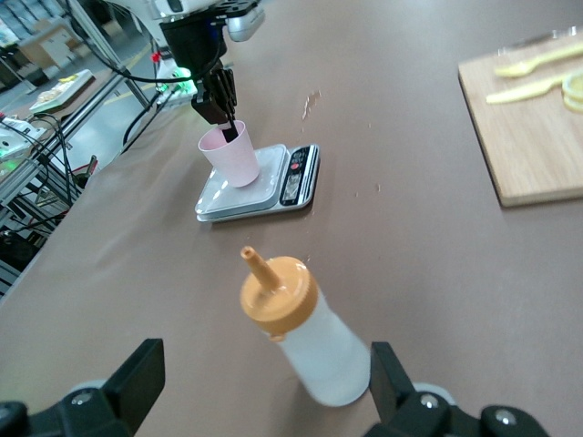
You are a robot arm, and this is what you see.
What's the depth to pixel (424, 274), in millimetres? roughly 387 mm
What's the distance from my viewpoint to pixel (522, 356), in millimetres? roughly 301 mm
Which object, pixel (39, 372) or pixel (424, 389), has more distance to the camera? pixel (39, 372)
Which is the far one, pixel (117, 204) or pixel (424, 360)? pixel (117, 204)
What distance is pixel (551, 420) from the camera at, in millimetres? roughly 267 mm
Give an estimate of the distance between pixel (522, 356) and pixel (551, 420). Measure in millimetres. roughly 49 mm
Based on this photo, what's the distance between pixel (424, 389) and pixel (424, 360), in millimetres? roughly 26 mm
